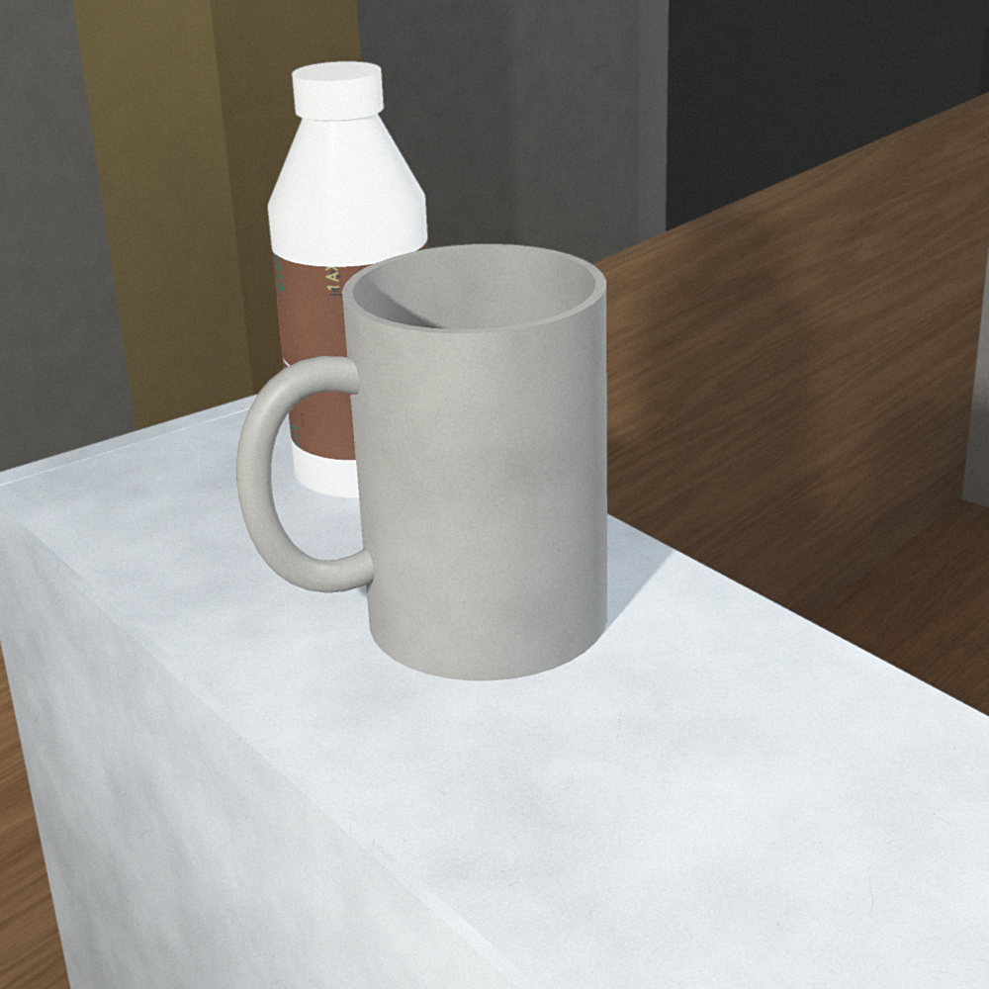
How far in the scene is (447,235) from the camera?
435.6 cm

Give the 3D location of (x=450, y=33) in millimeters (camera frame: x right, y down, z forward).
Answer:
(-113, -1183, 4152)

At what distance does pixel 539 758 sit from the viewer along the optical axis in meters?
0.445

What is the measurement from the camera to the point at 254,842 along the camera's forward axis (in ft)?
1.562

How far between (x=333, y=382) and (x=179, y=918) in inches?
8.47

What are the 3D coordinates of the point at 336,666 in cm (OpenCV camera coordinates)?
(-4.8, 5.2, 49.0)

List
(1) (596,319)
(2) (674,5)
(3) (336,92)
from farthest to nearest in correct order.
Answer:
(2) (674,5) → (3) (336,92) → (1) (596,319)

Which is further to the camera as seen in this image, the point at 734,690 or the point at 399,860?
the point at 734,690

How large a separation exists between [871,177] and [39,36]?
2.276 meters

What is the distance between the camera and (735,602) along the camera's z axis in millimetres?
515

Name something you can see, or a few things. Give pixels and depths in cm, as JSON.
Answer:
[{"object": "mug", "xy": [462, 458], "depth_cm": 44.7}]

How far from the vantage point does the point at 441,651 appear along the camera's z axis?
0.478m

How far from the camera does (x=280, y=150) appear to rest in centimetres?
179.4

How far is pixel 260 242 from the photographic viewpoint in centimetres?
180.9

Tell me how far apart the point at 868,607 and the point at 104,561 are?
119.2cm

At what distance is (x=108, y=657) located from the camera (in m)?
0.535

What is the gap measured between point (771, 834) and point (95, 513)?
0.288m

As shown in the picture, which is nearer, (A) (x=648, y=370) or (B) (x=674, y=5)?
(A) (x=648, y=370)
